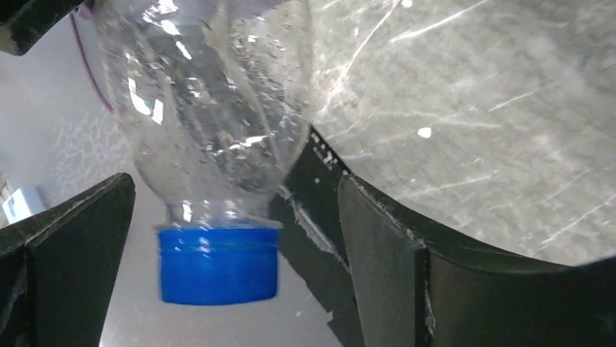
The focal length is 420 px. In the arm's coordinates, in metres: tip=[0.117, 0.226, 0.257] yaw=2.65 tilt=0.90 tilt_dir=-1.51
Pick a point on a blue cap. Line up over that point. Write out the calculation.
Blue cap: at (218, 261)
Spot straight below the gripper: (236, 181)
Gap right in the picture ~ 0.013 m (as if seen from straight overhead; perspective puts the point's pixel left of the landing spot)
Gap up in the picture ~ -0.016 m
Picture right, in the arm's axes = (cos(yaw), sin(yaw)) = (cos(2.65), sin(2.65)) = (-0.882, 0.472)
Picture up, in the arm's axes = (-sin(yaw), cos(yaw)) = (-0.472, -0.882)
Move = gap right * picture right + gap up * picture up = 0.013 * (-0.882, 0.472) + (-0.016) * (-0.472, -0.882) = (-0.004, 0.020) m
New position = tip + move = (0.117, 0.226) + (-0.004, 0.020) = (0.113, 0.246) m
Distance to move = sqrt((-0.004)**2 + 0.020**2) = 0.02040 m
Already lined up (within 0.02 m)? 0.02040 >= 0.02, so no
